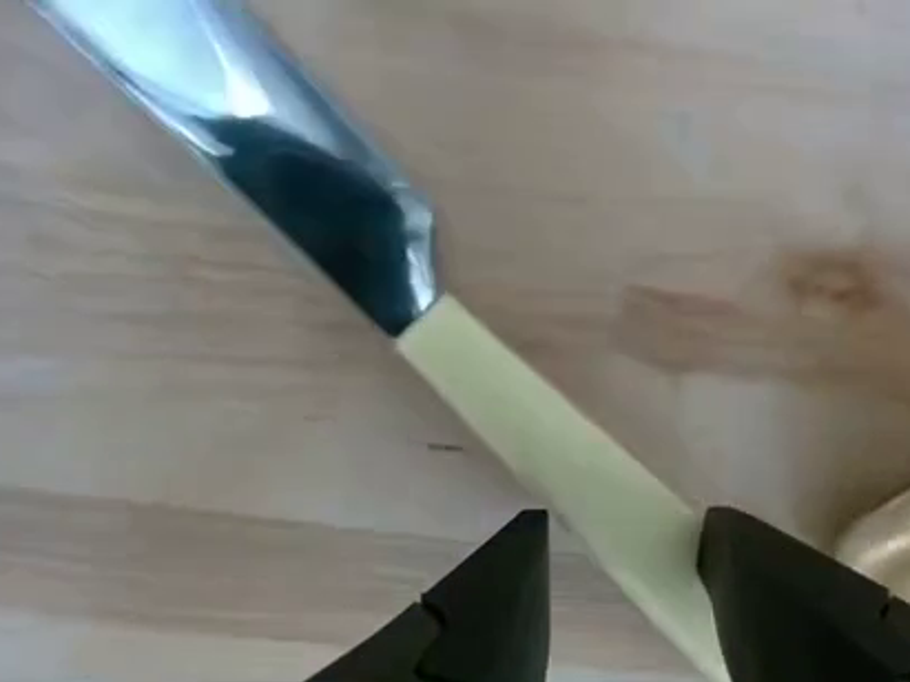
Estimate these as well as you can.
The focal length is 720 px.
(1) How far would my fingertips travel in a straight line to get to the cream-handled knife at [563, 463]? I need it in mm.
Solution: 16 mm.
